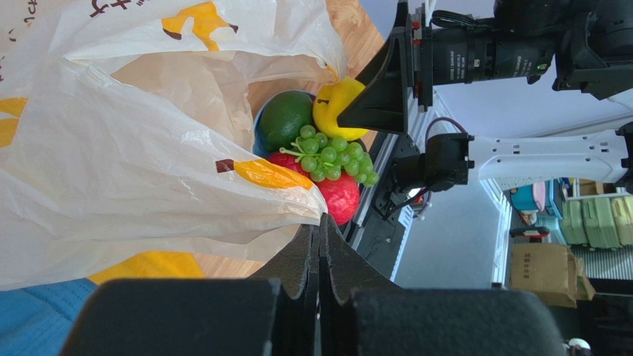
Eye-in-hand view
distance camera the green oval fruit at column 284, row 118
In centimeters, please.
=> 38.8 centimeters.
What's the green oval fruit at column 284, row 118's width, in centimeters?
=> 5.6 centimeters wide.
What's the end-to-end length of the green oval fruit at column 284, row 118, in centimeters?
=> It's 8.9 centimeters long.
